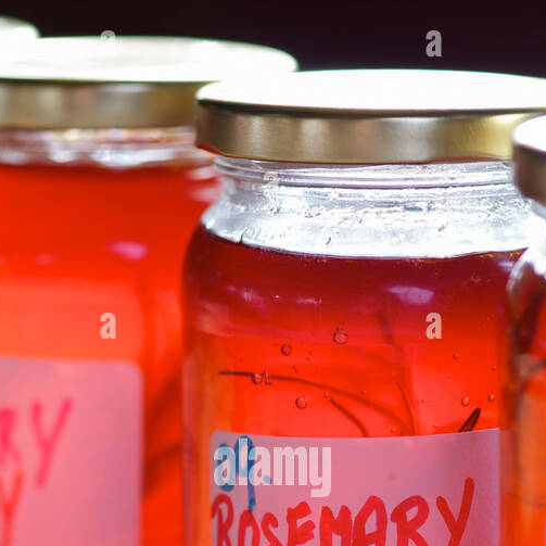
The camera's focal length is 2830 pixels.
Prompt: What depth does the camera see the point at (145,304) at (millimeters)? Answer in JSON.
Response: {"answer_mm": 514}

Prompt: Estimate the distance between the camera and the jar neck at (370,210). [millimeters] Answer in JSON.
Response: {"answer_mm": 481}

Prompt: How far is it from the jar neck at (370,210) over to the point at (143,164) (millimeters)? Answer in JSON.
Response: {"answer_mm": 58}

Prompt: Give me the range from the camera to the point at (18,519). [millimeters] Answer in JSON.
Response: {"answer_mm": 522}

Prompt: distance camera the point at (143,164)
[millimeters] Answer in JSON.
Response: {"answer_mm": 521}

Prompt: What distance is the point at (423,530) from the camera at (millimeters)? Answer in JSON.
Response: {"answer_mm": 478}

